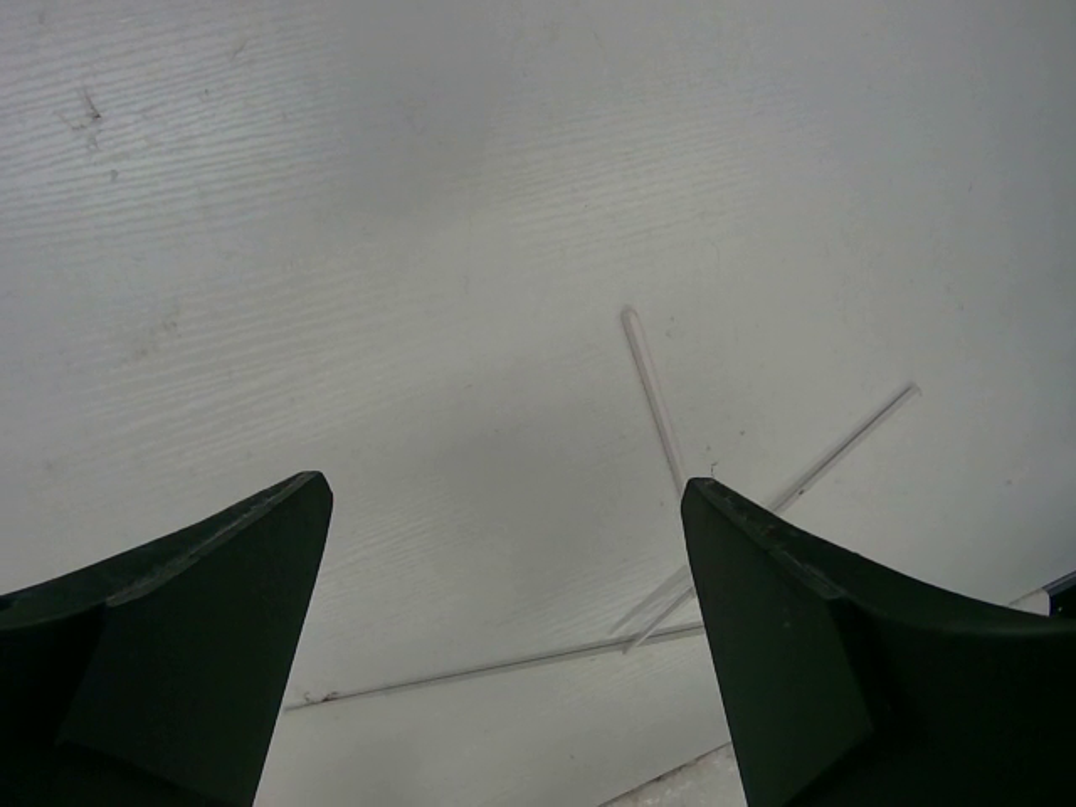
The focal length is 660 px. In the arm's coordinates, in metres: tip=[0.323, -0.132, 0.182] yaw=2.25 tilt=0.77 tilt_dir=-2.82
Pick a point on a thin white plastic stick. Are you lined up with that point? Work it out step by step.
Thin white plastic stick: at (828, 463)
Going straight down, the gripper lands at: (407, 393)
Offset right in the picture ≈ 0.240 m
Offset up in the picture ≈ -0.051 m
Picture right, in the arm's axes = (cos(yaw), sin(yaw)) = (cos(2.25), sin(2.25)) = (-0.628, 0.778)
Picture up, in the arm's axes = (-sin(yaw), cos(yaw)) = (-0.778, -0.628)
Move = offset right × picture right + offset up × picture up = 0.240 × (-0.628, 0.778) + (-0.051) × (-0.778, -0.628) = (-0.111, 0.219) m
Goal = tip + move = (0.323, -0.132) + (-0.111, 0.219) = (0.212, 0.087) m
Distance to move = √((-0.111)² + 0.219²) = 0.246 m
Lined up (within 0.02 m)? 0.246 ≥ 0.02, so no
